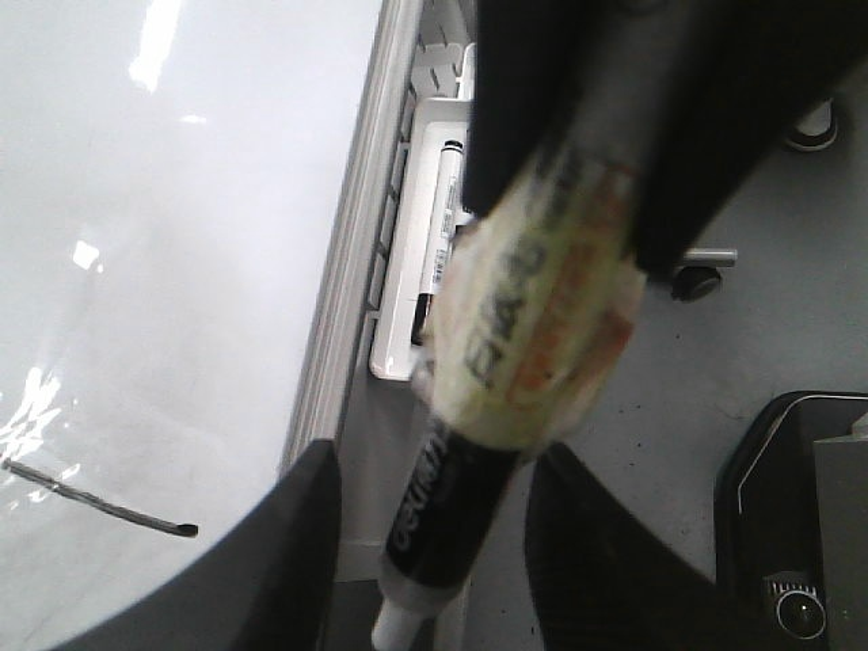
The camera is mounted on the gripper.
Operator: What is the current distance between the fingertips and the marker at (448,193)?
Robot: about 0.338 m
